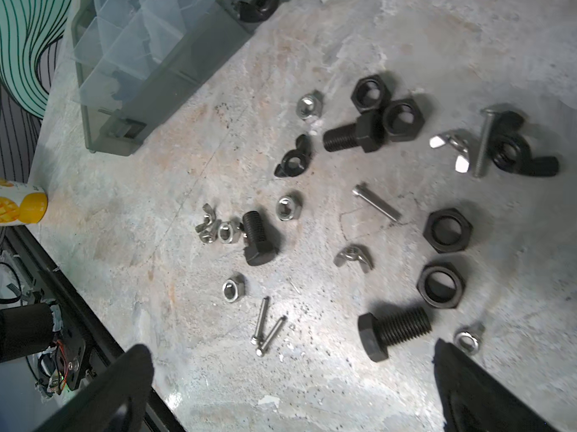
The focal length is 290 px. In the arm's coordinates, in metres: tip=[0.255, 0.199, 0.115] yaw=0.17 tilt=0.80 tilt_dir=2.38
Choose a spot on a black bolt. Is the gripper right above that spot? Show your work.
Black bolt: at (259, 251)
Spot straight below the gripper: (374, 303)
Gap right in the picture ≈ -0.080 m
Gap up in the picture ≈ 0.031 m
Picture right, in the arm's axes = (cos(yaw), sin(yaw)) = (cos(0.17), sin(0.17)) = (0.986, 0.169)
Picture up, in the arm's axes = (-sin(yaw), cos(yaw)) = (-0.169, 0.986)
Move = gap right * picture right + gap up * picture up = -0.080 * (0.986, 0.169) + 0.031 * (-0.169, 0.986) = (-0.084, 0.017) m
New position = tip + move = (0.255, 0.199) + (-0.084, 0.017) = (0.171, 0.216) m
Length of the move = sqrt((-0.084)^2 + 0.017^2) = 0.086 m
Lined up (within 0.02 m)? 0.086 >= 0.02, so no
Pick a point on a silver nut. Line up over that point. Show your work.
Silver nut: at (288, 207)
Spot straight below the gripper: (374, 303)
Gap right in the picture ≈ -0.066 m
Gap up in the picture ≈ 0.065 m
Picture right, in the arm's axes = (cos(yaw), sin(yaw)) = (cos(0.17), sin(0.17)) = (0.986, 0.169)
Picture up, in the arm's axes = (-sin(yaw), cos(yaw)) = (-0.169, 0.986)
Move = gap right * picture right + gap up * picture up = -0.066 * (0.986, 0.169) + 0.065 * (-0.169, 0.986) = (-0.076, 0.053) m
New position = tip + move = (0.255, 0.199) + (-0.076, 0.053) = (0.179, 0.252) m
Length of the move = sqrt((-0.076)^2 + 0.053^2) = 0.093 m
Lined up to begin with (within 0.02 m)? 0.093 >= 0.02, so no
